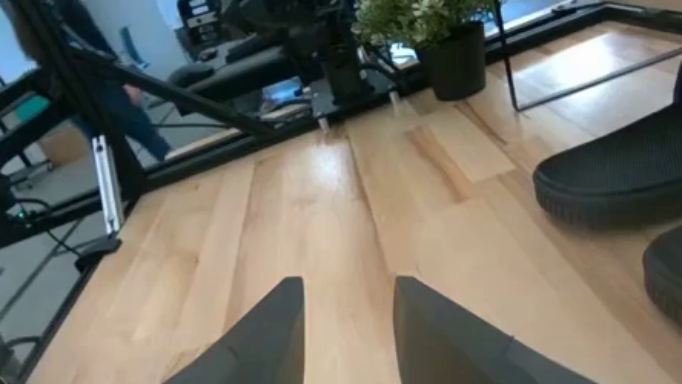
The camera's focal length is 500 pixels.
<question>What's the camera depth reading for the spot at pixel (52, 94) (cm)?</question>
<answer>About 71.6 cm</answer>
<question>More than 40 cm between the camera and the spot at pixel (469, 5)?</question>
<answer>Yes</answer>
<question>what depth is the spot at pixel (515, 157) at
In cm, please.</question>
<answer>About 47.3 cm</answer>
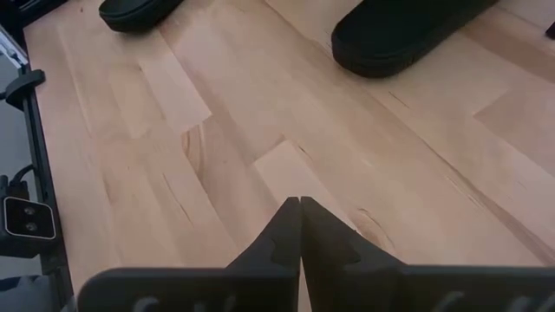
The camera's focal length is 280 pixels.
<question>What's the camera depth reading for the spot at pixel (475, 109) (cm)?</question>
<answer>About 24.4 cm</answer>
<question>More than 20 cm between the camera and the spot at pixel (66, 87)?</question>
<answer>Yes</answer>
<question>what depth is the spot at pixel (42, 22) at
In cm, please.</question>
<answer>About 49.6 cm</answer>
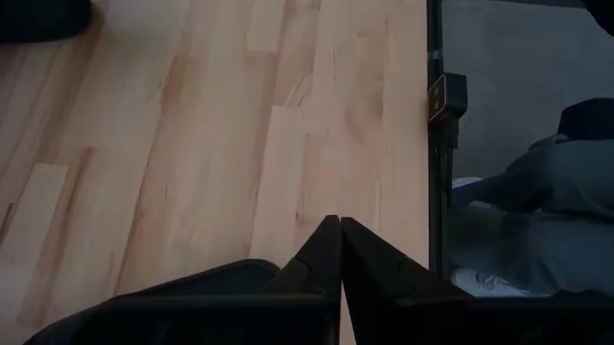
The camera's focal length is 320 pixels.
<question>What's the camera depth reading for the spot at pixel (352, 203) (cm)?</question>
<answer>About 37.6 cm</answer>
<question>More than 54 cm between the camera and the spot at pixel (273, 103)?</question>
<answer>No</answer>
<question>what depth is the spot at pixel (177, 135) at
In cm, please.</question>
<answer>About 40.2 cm</answer>
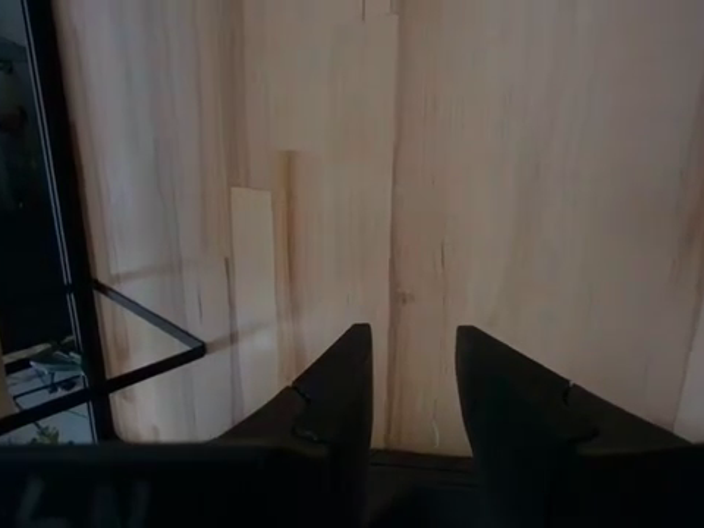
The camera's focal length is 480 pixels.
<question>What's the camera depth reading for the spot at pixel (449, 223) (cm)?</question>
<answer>About 22.7 cm</answer>
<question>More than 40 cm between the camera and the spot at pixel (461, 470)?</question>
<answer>No</answer>
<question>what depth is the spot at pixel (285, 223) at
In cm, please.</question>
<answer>About 30.1 cm</answer>
